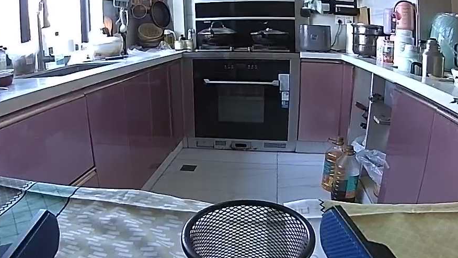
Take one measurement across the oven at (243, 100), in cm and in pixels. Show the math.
Physical size ≈ 82.3 cm
Opposite edges: (192, 99), (298, 102)
Size in the image = √((298 - 192)² + (102 - 99)²) = 106 px
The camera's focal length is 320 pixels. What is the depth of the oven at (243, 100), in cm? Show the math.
Depth = focal length · physical size / size in the image = 320 · 82.3 / 106 = 248.5 cm
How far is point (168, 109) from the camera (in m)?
2.27
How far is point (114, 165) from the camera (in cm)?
146.6
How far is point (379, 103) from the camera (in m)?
1.50
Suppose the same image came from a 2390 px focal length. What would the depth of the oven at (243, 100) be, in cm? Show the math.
Depth = focal length · physical size / size in the image = 2390 · 82.3 / 106 = 1855.6 cm
